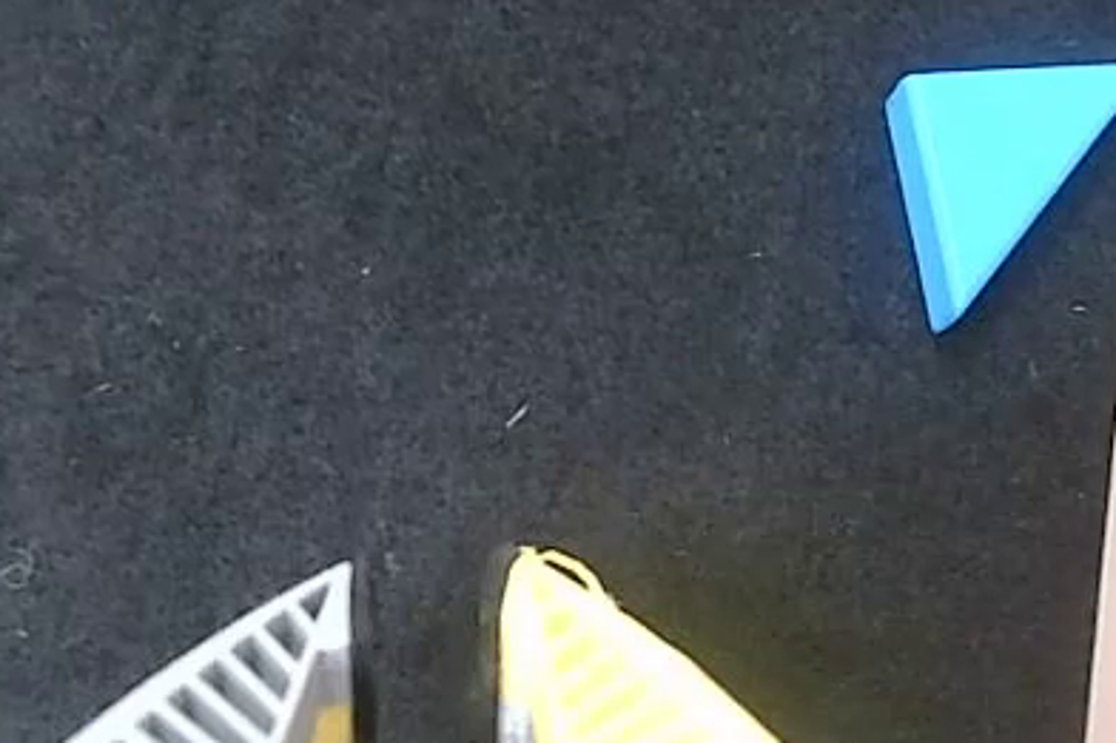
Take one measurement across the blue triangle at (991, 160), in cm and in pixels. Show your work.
Real size: about 2.5 cm
Opposite edges: (894, 86), (1048, 203)
Size in the image = sqrt((1048 - 894)^2 + (203 - 86)^2) = 193 px
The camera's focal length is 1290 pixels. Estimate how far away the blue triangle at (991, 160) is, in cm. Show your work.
Distance = focal length * real size / size in the image = 1290 * 2.5 / 193 = 16.7 cm
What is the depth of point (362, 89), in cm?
17.6
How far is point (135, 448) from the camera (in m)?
0.160
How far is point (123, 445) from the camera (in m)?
0.160
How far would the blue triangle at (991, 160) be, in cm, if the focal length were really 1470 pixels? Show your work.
Distance = focal length * real size / size in the image = 1470 * 2.5 / 193 = 19.0 cm
